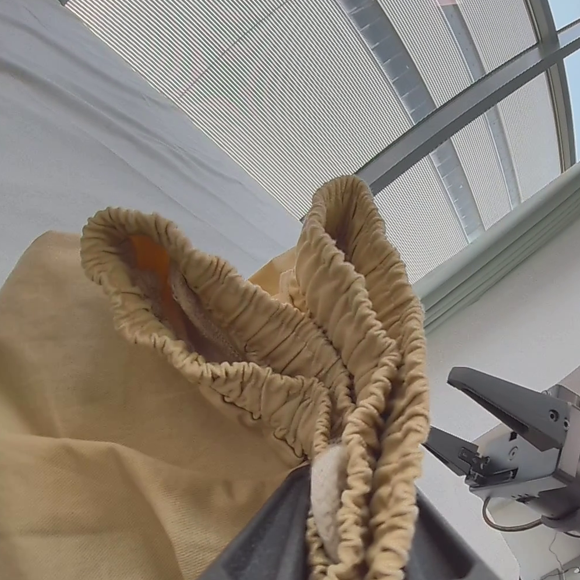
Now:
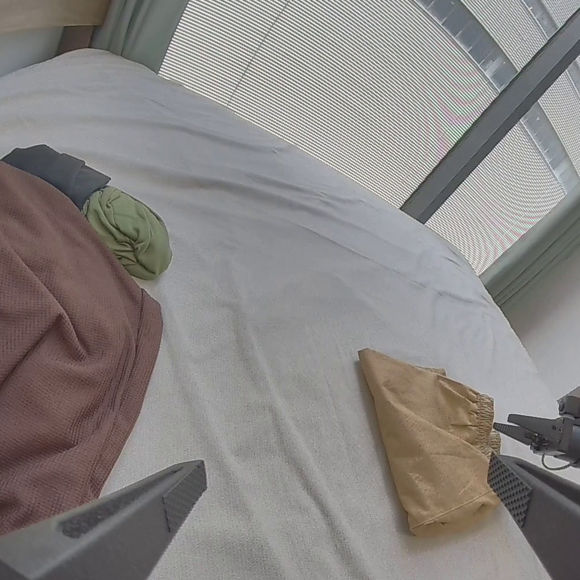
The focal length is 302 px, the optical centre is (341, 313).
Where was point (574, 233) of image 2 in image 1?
[472, 285]
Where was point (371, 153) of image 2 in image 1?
[266, 156]
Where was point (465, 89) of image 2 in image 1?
[377, 116]
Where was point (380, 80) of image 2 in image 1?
[292, 77]
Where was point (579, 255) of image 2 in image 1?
[475, 309]
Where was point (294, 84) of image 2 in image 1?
[198, 56]
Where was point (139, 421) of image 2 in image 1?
out of view
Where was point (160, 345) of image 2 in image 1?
out of view
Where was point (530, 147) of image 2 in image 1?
[439, 187]
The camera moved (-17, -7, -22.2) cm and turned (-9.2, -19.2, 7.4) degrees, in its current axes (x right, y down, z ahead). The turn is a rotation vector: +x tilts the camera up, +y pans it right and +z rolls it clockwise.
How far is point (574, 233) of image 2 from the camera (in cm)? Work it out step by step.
Match in image 1: (472, 285)
Lens distortion: too large to triangulate
Depth by eye ≈ 163.6 cm
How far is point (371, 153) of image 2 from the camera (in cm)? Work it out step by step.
Match in image 1: (266, 156)
Lens distortion: too large to triangulate
Depth by eye ≈ 133.2 cm
